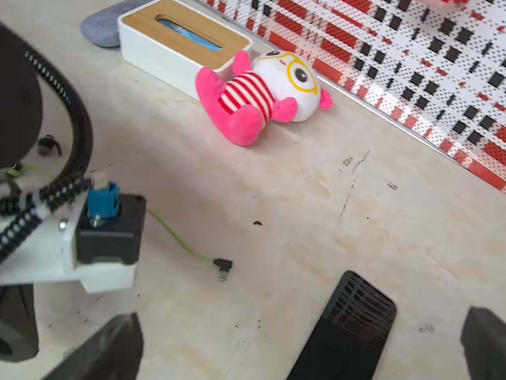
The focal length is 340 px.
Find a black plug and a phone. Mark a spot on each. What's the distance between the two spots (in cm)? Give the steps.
Black plug: at (225, 265), depth ≈ 36.8 cm
Phone: at (329, 378), depth ≈ 32.3 cm
Difference across the image ≈ 13.9 cm
Depth difference = 36.8 - 32.3 = 4.5 cm
Total distance = sqrt(difference across the image^2 + depth difference^2) = sqrt(13.9^2 + 4.5^2) = 14.6 cm
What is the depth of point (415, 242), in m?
0.465
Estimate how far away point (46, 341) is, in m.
0.287
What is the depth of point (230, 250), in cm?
38.5
